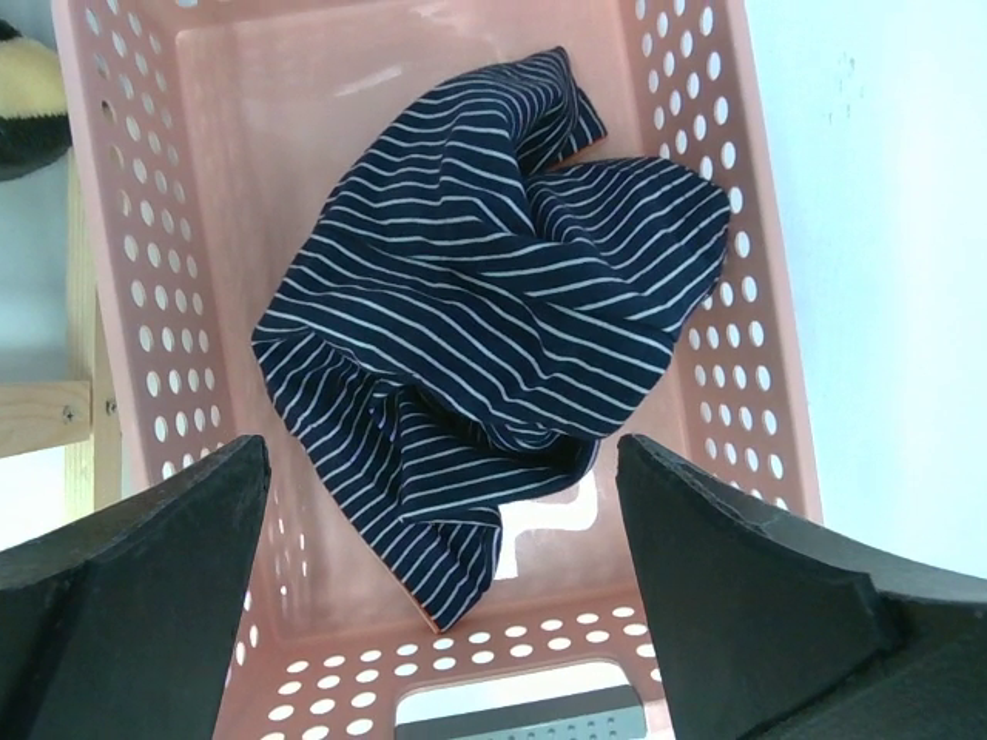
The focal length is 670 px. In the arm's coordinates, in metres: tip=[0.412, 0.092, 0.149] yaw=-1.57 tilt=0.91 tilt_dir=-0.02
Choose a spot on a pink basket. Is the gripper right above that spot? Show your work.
Pink basket: pixel (128, 232)
Spot straight below the gripper: (435, 423)
Offset right in the image ≈ -0.100 m
Offset up in the image ≈ 0.064 m
Image right, in the arm's axes = (cos(yaw), sin(yaw)) = (cos(-1.57), sin(-1.57)) = (0.001, -1.000)
Image up, in the arm's axes = (-sin(yaw), cos(yaw)) = (1.000, 0.001)
Move = offset right × image right + offset up × image up = -0.100 × (0.001, -1.000) + 0.064 × (1.000, 0.001) = (0.064, 0.100) m
New position = tip + move = (0.412, 0.092) + (0.064, 0.100) = (0.476, 0.192) m
Length of the move = √(0.064² + 0.100²) = 0.119 m
Lined up (within 0.02 m)? 0.119 ≥ 0.02, so no
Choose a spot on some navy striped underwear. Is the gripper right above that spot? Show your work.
Navy striped underwear: pixel (491, 324)
Spot straight below the gripper: (435, 423)
Offset right in the image ≈ 0.015 m
Offset up in the image ≈ 0.032 m
Image right, in the arm's axes = (cos(yaw), sin(yaw)) = (cos(-1.57), sin(-1.57)) = (0.001, -1.000)
Image up, in the arm's axes = (-sin(yaw), cos(yaw)) = (1.000, 0.001)
Move = offset right × image right + offset up × image up = 0.015 × (0.001, -1.000) + 0.032 × (1.000, 0.001) = (0.032, -0.015) m
New position = tip + move = (0.412, 0.092) + (0.032, -0.015) = (0.444, 0.077) m
Length of the move = √(0.032² + (-0.015)²) = 0.035 m
Lined up (within 0.02 m)? 0.035 ≥ 0.02, so no
